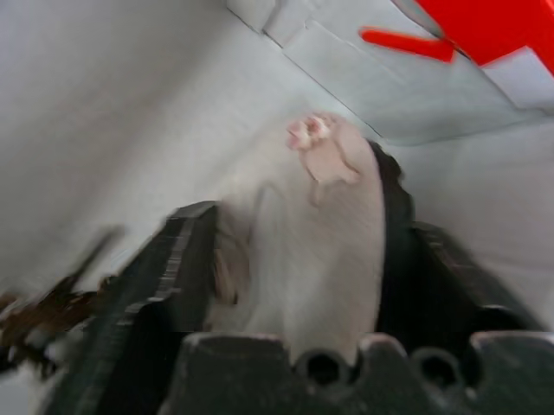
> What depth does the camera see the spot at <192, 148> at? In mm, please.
138 millimetres
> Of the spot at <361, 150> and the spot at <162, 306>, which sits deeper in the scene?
The spot at <361, 150>
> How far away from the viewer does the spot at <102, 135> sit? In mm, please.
130 millimetres
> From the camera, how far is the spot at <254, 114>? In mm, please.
147 millimetres
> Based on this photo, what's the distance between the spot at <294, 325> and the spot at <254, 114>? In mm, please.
95 millimetres
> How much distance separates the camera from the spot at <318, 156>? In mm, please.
96 millimetres
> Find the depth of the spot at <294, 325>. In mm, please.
83 millimetres
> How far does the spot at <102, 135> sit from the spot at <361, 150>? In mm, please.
98 millimetres
